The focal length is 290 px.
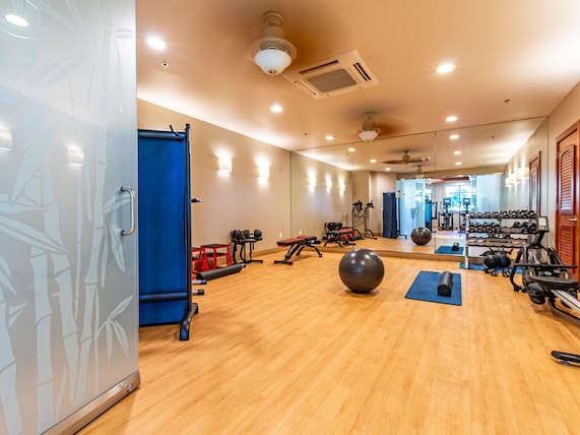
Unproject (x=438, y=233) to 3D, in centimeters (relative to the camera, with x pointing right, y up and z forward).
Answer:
(584, -62, 1132)

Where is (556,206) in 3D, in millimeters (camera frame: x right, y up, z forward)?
(4449, 180, 4785)

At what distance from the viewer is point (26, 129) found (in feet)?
4.15

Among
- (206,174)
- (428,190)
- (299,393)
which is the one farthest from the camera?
(428,190)

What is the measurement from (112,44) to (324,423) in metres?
2.43

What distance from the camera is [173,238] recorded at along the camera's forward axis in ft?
9.51

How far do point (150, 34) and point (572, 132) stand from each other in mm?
5630

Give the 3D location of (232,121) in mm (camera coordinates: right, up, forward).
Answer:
(-1161, 1927, 5799)

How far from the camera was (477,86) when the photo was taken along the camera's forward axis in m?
4.16

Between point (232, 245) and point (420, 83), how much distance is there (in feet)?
15.4

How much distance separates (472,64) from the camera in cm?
350

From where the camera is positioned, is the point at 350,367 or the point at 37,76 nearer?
the point at 37,76

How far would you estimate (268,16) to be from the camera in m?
2.62

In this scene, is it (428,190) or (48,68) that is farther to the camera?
(428,190)

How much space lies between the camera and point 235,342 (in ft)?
8.35

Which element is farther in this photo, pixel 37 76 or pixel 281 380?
pixel 281 380

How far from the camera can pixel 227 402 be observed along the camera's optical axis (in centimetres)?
173

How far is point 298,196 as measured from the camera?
28.6ft

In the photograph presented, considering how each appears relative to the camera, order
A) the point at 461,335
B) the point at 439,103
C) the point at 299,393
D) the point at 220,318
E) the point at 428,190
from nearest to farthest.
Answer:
1. the point at 299,393
2. the point at 461,335
3. the point at 220,318
4. the point at 439,103
5. the point at 428,190

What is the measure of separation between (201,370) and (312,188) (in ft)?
24.2

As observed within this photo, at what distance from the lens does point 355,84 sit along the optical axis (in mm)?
3797

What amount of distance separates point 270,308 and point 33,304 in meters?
2.42

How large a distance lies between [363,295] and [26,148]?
3.66m
